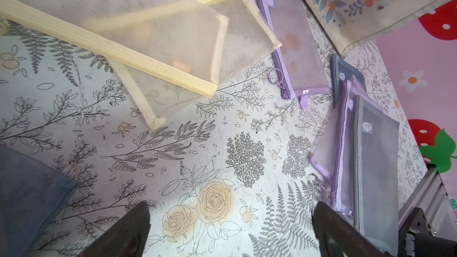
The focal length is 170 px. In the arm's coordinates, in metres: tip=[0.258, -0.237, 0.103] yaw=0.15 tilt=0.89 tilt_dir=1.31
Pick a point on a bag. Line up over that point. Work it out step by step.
Bag: at (160, 99)
Spot straight below the gripper: (194, 192)
Error right in the picture ≈ -0.044 m
Error up in the picture ≈ 0.089 m
Picture right, in the arm's axes = (cos(yaw), sin(yaw)) = (cos(0.15), sin(0.15)) = (0.989, 0.149)
Picture up, in the arm's axes = (-sin(yaw), cos(yaw)) = (-0.149, 0.989)
Move = error right × picture right + error up × picture up = -0.044 × (0.989, 0.149) + 0.089 × (-0.149, 0.989) = (-0.057, 0.081) m
Target = tip + move = (0.258, -0.237) + (-0.057, 0.081) = (0.201, -0.156) m
Length of the move = √((-0.057)² + 0.081²) = 0.099 m
Already lined up (within 0.02 m)? 0.099 ≥ 0.02, so no
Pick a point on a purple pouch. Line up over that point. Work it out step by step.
Purple pouch: at (302, 77)
Spot straight below the gripper: (194, 192)
Error right in the picture ≈ 0.174 m
Error up in the picture ≈ 0.165 m
Picture right, in the arm's axes = (cos(yaw), sin(yaw)) = (cos(0.15), sin(0.15)) = (0.989, 0.149)
Picture up, in the arm's axes = (-sin(yaw), cos(yaw)) = (-0.149, 0.989)
Move = error right × picture right + error up × picture up = 0.174 × (0.989, 0.149) + 0.165 × (-0.149, 0.989) = (0.148, 0.189) m
Target = tip + move = (0.258, -0.237) + (0.148, 0.189) = (0.406, -0.048) m
Length of the move = √(0.148² + 0.189²) = 0.240 m
Already lined up (within 0.02 m)? 0.240 ≥ 0.02, so no
